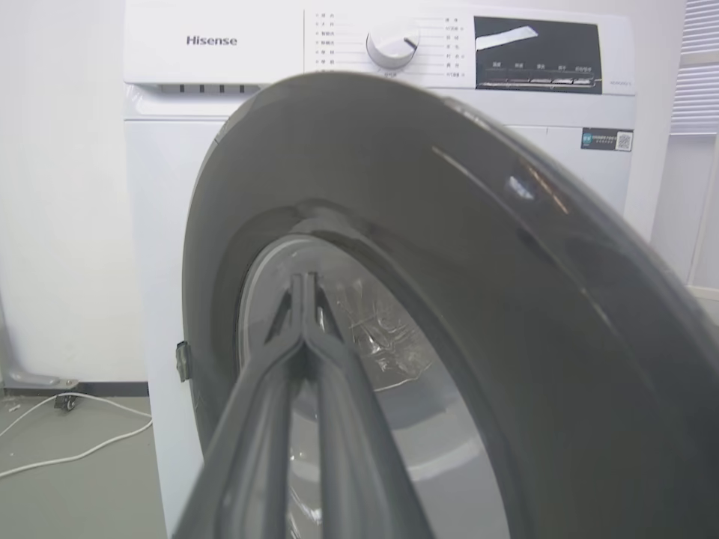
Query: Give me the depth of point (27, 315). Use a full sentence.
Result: Looking through the camera, point (27, 315) is about 37.3 inches away.
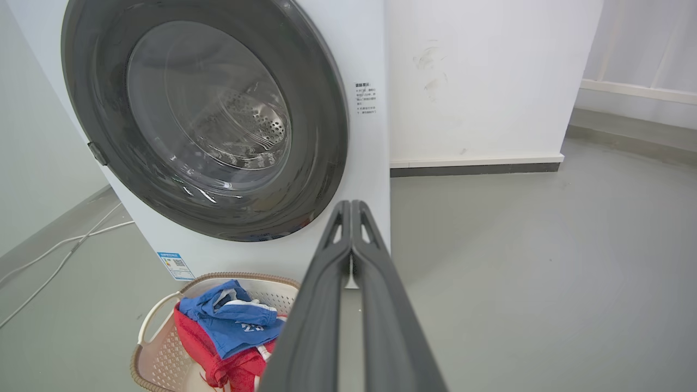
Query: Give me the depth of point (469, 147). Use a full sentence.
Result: Looking through the camera, point (469, 147) is about 40.8 inches away.
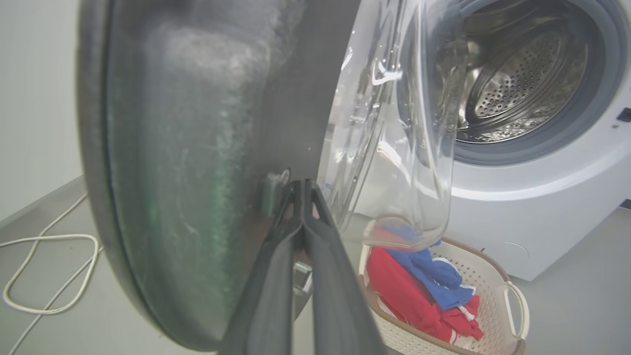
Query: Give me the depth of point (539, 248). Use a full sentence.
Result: Looking through the camera, point (539, 248) is about 21.6 inches away.
